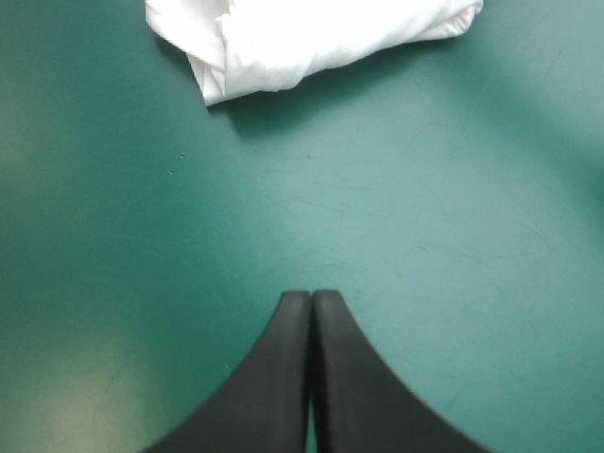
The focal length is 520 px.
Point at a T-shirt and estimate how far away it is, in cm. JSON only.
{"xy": [303, 22], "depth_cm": 35.2}
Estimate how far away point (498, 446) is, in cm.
32.3
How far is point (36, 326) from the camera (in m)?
0.341
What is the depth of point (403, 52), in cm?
38.8
